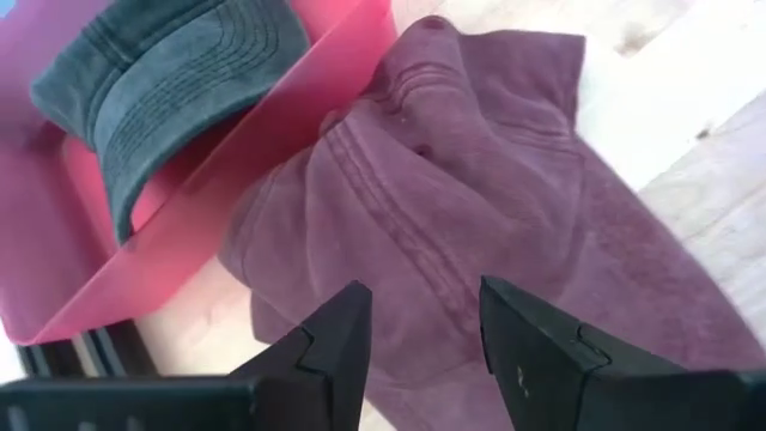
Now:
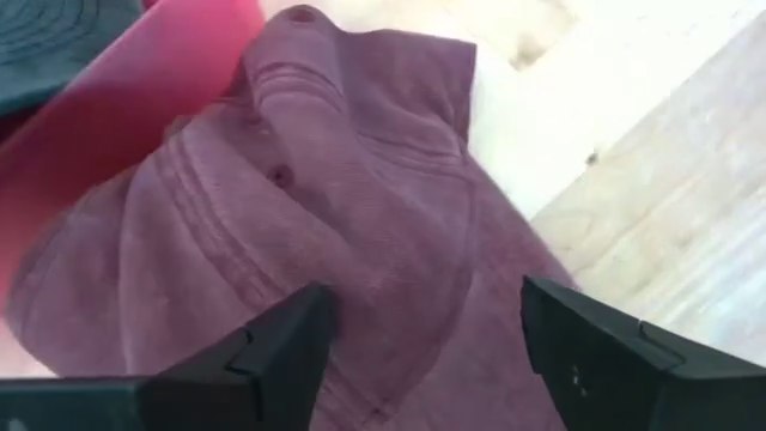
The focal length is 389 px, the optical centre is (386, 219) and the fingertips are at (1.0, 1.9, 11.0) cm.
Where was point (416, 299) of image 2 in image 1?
[542, 247]
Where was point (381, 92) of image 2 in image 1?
[499, 83]
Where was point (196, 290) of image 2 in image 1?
[362, 239]
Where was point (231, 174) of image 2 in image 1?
[388, 148]
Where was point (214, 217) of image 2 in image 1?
[376, 181]
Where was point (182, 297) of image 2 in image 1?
[352, 244]
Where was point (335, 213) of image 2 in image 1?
[473, 176]
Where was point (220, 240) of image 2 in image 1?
[380, 198]
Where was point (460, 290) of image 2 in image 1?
[576, 243]
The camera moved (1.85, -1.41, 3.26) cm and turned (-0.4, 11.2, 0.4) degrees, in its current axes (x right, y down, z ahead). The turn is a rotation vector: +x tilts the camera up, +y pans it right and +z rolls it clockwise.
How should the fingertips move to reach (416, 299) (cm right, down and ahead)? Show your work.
Same point in image 1: (542, 247)
Lens distortion: small
With the camera's turn undone = (542, 247) rotated by (0.4, -11.2, -0.4) degrees = (459, 242)
Shift in y = 242 - 299 = -57 px
Pixels from centre = 242 - 219 = 23 px
Depth = (focal length × move down - pixels from centre × move ahead) / shift = (389 × (-1.41) - 23 × 3.26) / (-57) = (-548.49 - 74.98) / (-57) = -623.47 / (-57) = 10.9 cm
Right of the camera = (x - centre x) × depth / focal length = (416 - 386) × 10.9 / 389 = 0.8 cm
Down from the camera = (y - centre y) × depth / focal length = (299 - 219) × 10.9 / 389 = 2.2 cm
Offset = (right, down, depth) - fingertips = (0.8, 2.2, 10.9) - (1.0, 1.9, 11.0) = (-0.2, 0.3, -0.1) cm
If I closed now, would that point be between the fingertips? yes
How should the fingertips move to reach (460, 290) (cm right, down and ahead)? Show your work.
Same point in image 1: (576, 243)
Lens distortion: small
With the camera's turn undone = (576, 243) rotated by (0.4, -11.2, -0.4) degrees = (489, 238)
Shift in y = 238 - 290 = -52 px
Pixels from centre = 238 - 219 = 19 px
Depth = (focal length × move down - pixels from centre × move ahead) / shift = (389 × (-1.41) - 19 × 3.26) / (-52) = (-548.49 - 61.94) / (-52) = -610.43 / (-52) = 11.7 cm
Right of the camera = (x - centre x) × depth / focal length = (460 - 386) × 11.7 / 389 = 2.2 cm
Down from the camera = (y - centre y) × depth / focal length = (290 - 219) × 11.7 / 389 = 2.1 cm
Offset = (right, down, depth) - fingertips = (2.2, 2.1, 11.7) - (1.0, 1.9, 11.0) = (1.2, 0.2, 0.7) cm
If I closed now, would that point be between the fingertips? maybe
